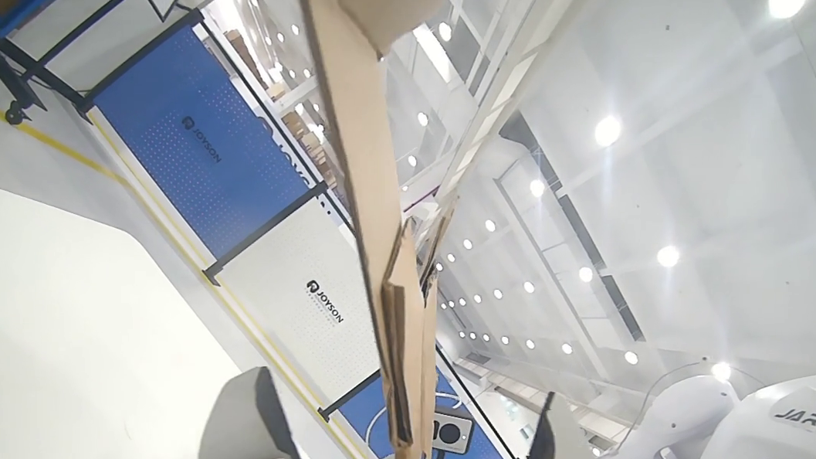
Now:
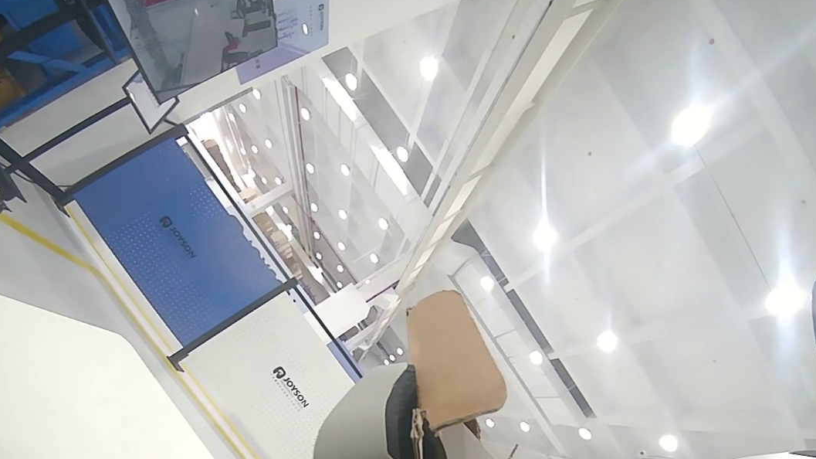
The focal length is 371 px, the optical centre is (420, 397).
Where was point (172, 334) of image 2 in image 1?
[205, 247]
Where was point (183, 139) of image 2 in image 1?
[201, 30]
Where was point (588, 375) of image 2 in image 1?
[641, 296]
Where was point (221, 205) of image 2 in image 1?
[247, 105]
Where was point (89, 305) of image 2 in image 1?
[121, 217]
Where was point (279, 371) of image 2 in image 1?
[312, 285]
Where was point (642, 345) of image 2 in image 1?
[708, 262]
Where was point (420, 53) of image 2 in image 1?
out of view
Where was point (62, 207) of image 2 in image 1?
[84, 114]
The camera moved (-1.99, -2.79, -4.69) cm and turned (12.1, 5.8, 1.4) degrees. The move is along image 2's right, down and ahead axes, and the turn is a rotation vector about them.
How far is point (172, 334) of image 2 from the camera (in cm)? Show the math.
Same point in image 1: (205, 247)
Lens distortion: small
Corrected for the turn = (205, 247) rotated by (-12.1, -5.8, -1.4) degrees = (164, 331)
Shift in x = 164 - 172 = -8 px, too small to triangulate
Depth ≈ 291.0 cm
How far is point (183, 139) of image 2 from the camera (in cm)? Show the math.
Same point in image 1: (201, 30)
Lens distortion: too large to triangulate
Depth ≈ 298.9 cm
